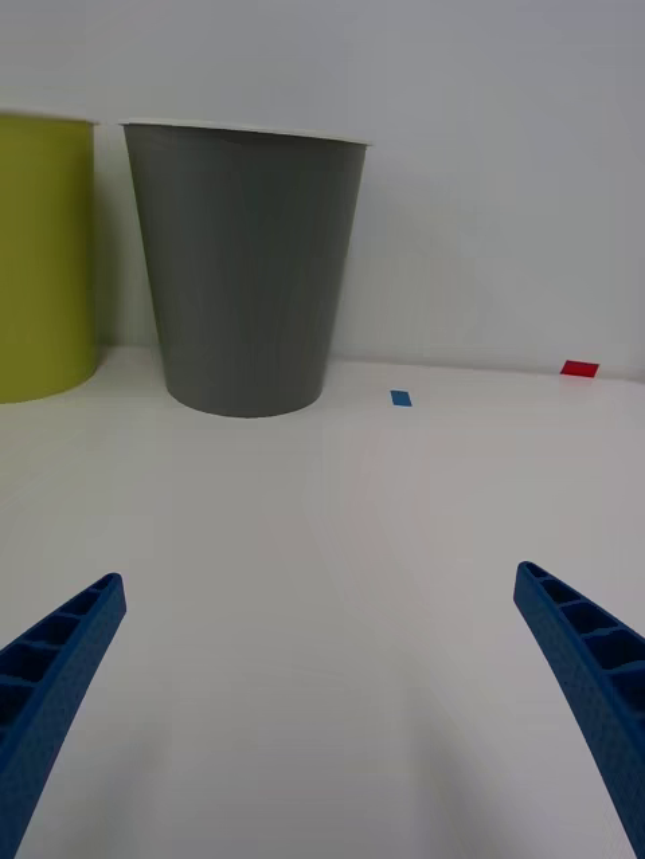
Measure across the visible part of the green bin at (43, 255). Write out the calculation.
True size ≈ 22.7 cm
Opposite edges: (49, 117), (49, 396)
Apparent size = 396 − 117 = 279 px
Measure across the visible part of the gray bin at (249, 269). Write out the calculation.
True size ≈ 22.5 cm
Opposite edges: (218, 413), (245, 130)
Apparent size = √((245 − 218)² + (413 − 130)²) = 284 px
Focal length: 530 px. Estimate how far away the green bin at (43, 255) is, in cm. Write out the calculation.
Distance from the camera = focal length × true size ÷ apparent size = 530 × 22.7 ÷ 279 = 43.1 cm
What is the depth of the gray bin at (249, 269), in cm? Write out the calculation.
Distance from the camera = focal length × true size ÷ apparent size = 530 × 22.5 ÷ 284 = 42.0 cm
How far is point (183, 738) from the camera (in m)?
0.21
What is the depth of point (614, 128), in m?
0.52
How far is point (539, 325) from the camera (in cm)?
62.3
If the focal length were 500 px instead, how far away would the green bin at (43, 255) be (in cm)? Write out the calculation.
Distance from the camera = focal length × true size ÷ apparent size = 500 × 22.7 ÷ 279 = 40.7 cm
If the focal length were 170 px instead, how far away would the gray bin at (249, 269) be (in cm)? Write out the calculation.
Distance from the camera = focal length × true size ÷ apparent size = 170 × 22.5 ÷ 284 = 13.5 cm
